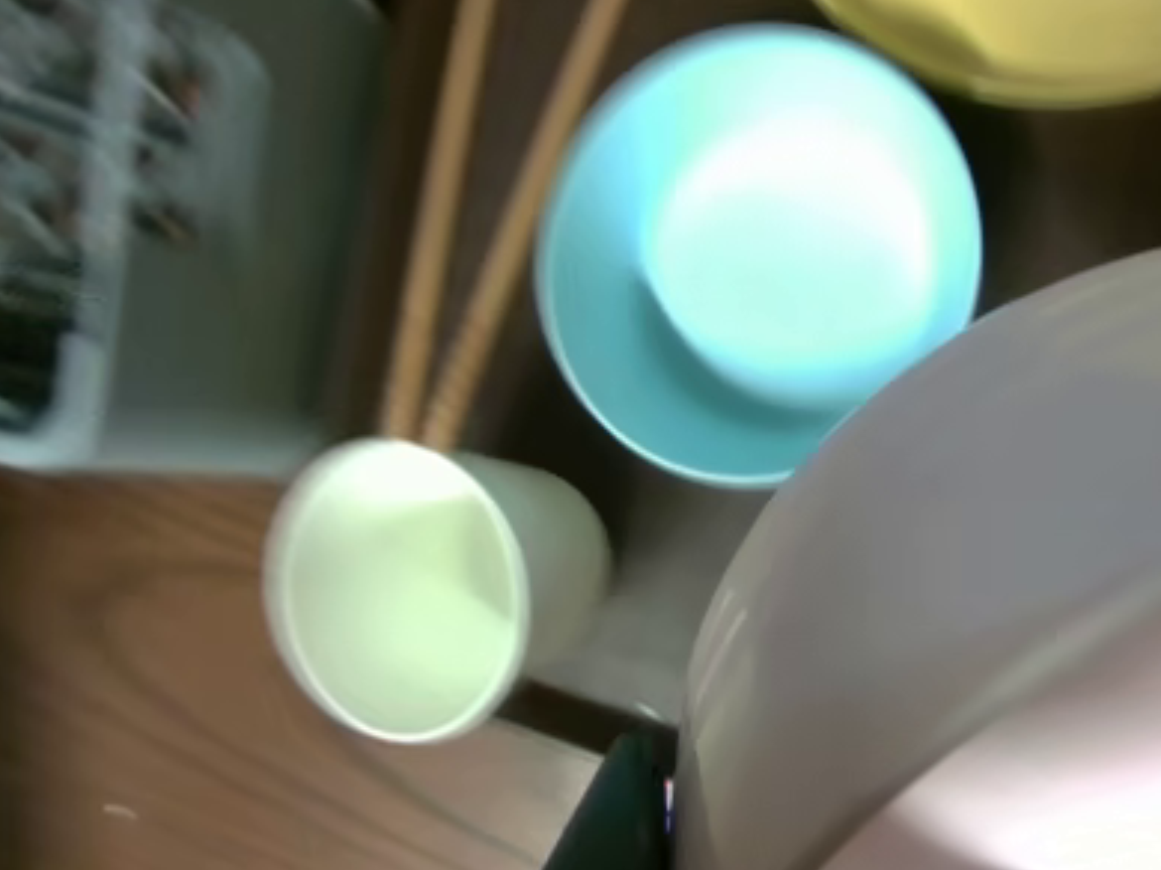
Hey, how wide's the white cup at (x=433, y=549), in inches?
3.6 inches, roughly.
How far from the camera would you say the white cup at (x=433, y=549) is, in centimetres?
30.9 centimetres from the camera.
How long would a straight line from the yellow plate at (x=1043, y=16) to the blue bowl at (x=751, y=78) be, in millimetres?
They're about 88 millimetres apart.
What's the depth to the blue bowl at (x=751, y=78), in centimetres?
Depth: 27.2 centimetres.
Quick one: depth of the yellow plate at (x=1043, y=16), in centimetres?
Around 27.9 centimetres.
